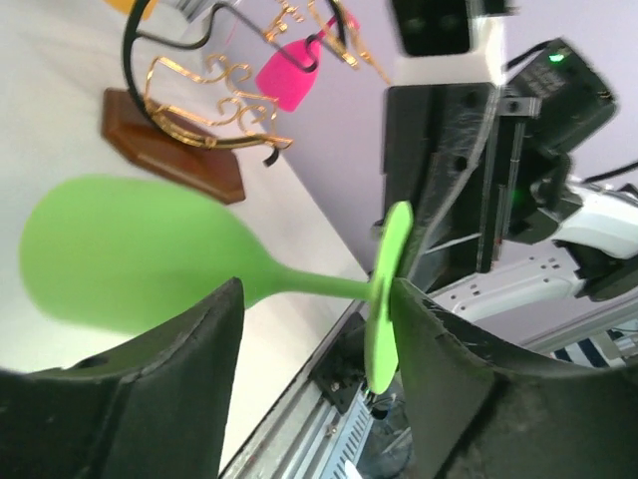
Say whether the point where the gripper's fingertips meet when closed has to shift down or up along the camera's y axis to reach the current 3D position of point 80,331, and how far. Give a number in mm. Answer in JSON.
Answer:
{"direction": "down", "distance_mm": 57}

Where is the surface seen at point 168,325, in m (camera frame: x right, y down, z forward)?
(-0.039, 0.022, 0.098)

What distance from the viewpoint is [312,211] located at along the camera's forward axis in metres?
0.787

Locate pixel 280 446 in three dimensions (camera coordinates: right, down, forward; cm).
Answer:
(-4.4, 21.8, 40.7)

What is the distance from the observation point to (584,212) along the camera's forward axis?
0.355 m

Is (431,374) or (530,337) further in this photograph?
(530,337)

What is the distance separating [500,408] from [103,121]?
1.743ft

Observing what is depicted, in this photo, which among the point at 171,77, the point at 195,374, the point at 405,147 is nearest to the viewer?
the point at 195,374

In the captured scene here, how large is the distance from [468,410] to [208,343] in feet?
0.207

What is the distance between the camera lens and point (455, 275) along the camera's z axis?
212 millimetres

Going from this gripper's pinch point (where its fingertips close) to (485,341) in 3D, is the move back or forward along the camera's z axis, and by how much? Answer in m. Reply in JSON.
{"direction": "back", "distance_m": 0.064}

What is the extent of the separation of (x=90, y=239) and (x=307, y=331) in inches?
16.40

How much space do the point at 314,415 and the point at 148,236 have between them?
38.0cm

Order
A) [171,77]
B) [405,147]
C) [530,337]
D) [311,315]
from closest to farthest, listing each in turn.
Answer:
[405,147] < [311,315] < [171,77] < [530,337]

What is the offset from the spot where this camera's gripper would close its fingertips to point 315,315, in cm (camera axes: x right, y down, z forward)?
(-0.8, 9.7, 44.4)

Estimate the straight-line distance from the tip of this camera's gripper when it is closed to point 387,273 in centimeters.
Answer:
2.8

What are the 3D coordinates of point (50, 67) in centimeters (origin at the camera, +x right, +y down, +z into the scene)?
(-32.1, -20.4, 45.3)

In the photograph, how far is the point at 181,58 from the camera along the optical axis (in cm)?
71.4

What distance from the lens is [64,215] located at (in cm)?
17.2

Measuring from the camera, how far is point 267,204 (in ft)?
2.187

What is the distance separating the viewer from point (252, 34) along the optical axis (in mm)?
841

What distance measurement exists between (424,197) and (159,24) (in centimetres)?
74.8

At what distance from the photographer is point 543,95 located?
248 millimetres

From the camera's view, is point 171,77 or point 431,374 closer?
point 431,374

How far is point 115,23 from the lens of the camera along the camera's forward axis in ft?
1.994

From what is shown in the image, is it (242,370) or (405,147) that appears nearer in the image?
(405,147)

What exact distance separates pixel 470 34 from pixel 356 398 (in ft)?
1.596
